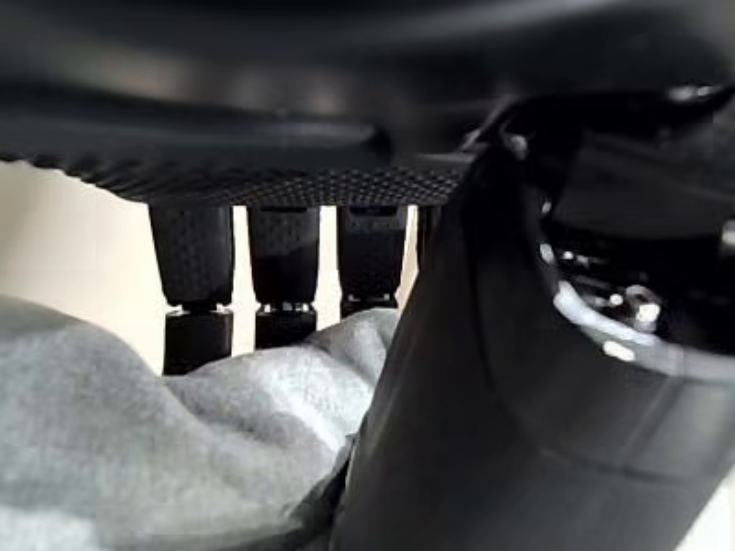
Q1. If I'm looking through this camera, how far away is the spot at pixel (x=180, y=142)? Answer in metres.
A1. 0.063 metres

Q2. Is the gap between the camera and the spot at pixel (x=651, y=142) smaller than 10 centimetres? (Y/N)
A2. Y

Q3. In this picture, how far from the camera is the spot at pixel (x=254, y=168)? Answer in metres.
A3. 0.077 metres

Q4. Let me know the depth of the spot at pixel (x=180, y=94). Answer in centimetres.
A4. 5.6 centimetres

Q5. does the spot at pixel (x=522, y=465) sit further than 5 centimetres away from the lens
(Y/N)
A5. Y

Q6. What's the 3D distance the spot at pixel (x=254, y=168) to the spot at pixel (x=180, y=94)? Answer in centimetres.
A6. 2.2 centimetres

